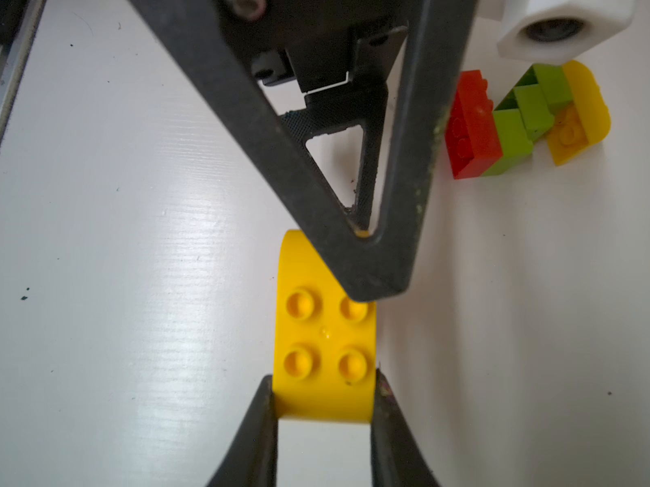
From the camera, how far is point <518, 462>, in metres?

Roughly 0.171 m.

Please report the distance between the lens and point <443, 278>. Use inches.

Roughly 7.5 in.

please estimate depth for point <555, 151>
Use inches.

Roughly 8.2 in.

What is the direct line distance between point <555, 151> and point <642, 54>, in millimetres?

Roughly 126 mm.

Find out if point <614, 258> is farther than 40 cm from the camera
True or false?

False.

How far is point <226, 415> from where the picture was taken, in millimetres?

Roughly 173 mm.

